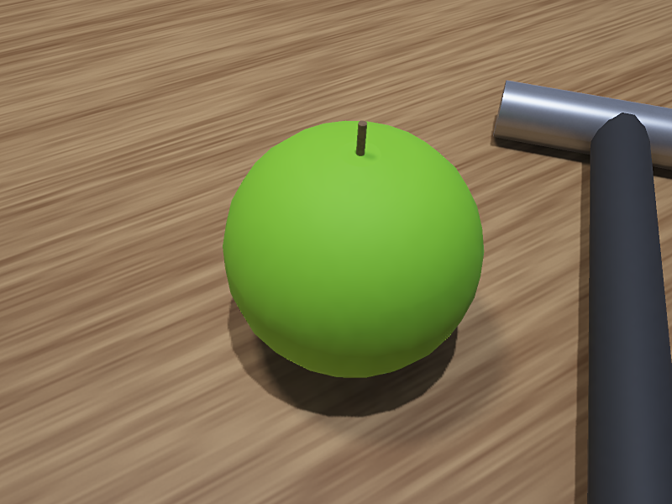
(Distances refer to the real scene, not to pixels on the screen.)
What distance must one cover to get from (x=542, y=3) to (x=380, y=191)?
311 millimetres

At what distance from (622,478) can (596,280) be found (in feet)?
0.26

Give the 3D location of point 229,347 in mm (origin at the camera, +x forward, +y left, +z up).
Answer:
(234, 37, -33)

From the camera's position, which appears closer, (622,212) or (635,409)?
(635,409)

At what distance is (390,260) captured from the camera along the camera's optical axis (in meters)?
0.18

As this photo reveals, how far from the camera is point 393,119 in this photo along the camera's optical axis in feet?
1.09

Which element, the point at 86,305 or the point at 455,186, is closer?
the point at 455,186

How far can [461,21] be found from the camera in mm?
409

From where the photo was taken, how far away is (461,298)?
194 mm

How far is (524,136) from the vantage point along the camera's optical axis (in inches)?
12.32

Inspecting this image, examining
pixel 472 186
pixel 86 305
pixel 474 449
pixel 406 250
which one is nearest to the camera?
pixel 406 250

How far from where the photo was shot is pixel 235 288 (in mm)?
200

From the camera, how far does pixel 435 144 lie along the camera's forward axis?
32.1 centimetres

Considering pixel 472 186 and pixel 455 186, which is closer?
pixel 455 186

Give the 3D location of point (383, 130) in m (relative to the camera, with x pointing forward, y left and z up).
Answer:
(0.201, -0.014, 0.036)

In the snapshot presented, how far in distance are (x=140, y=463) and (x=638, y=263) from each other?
177 mm

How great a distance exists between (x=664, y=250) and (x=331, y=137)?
0.16 m

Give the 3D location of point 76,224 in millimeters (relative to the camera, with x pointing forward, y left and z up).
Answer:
(273, 105, 11)

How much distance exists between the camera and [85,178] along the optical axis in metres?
0.29

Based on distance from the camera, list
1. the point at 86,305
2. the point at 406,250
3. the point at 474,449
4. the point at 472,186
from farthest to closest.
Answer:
the point at 472,186 > the point at 86,305 > the point at 474,449 > the point at 406,250

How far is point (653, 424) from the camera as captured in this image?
0.622ft

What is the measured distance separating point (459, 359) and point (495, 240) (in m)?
0.06

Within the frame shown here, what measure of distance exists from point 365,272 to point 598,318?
3.73 inches
